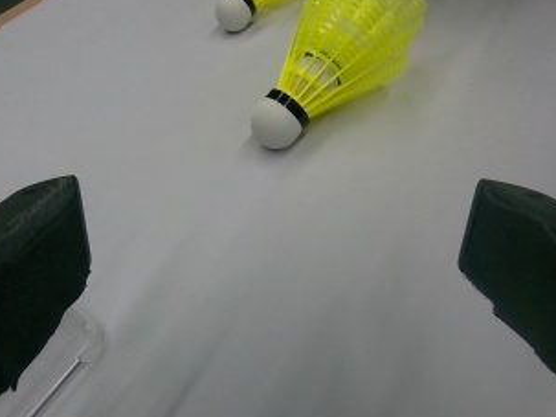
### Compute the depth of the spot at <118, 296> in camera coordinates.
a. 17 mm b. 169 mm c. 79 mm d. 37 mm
b

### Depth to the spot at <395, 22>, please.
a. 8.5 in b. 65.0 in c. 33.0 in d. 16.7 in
a

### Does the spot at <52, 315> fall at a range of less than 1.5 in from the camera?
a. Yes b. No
b

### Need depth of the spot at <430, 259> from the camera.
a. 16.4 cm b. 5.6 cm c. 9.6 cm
a

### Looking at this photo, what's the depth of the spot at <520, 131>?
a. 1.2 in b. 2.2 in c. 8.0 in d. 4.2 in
c

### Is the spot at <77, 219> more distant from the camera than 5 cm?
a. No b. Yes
b

